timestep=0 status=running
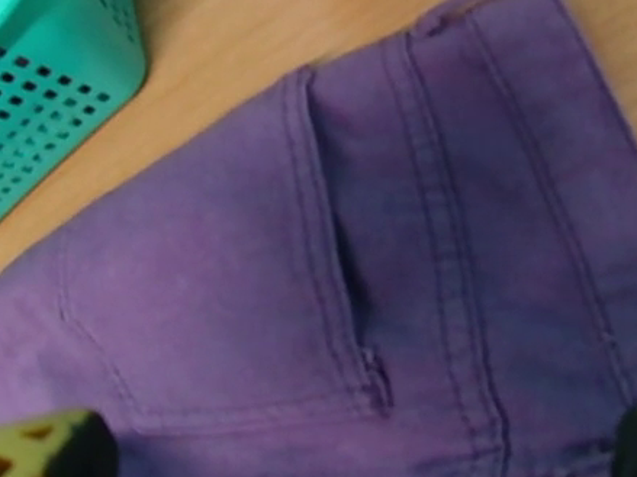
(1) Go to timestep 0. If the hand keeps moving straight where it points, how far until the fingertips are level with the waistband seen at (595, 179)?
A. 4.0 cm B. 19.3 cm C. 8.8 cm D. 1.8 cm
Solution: C.
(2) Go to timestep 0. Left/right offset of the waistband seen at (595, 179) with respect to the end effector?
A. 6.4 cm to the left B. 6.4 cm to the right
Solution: B.
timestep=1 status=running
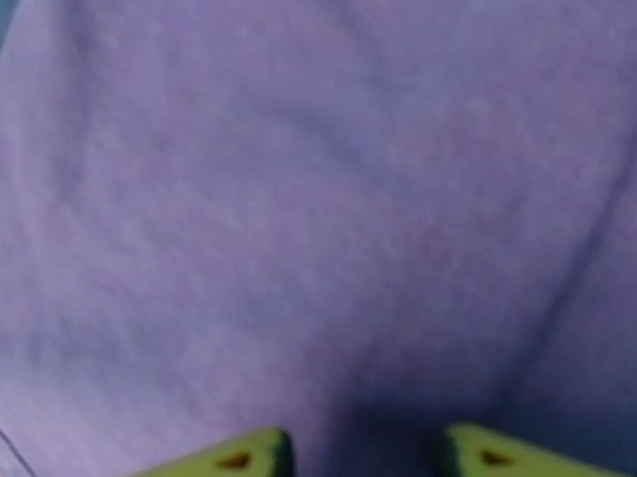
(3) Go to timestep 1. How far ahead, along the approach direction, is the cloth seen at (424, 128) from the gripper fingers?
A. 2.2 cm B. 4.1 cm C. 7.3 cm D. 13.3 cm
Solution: B.
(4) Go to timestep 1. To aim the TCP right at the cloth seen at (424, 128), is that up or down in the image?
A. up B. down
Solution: A.
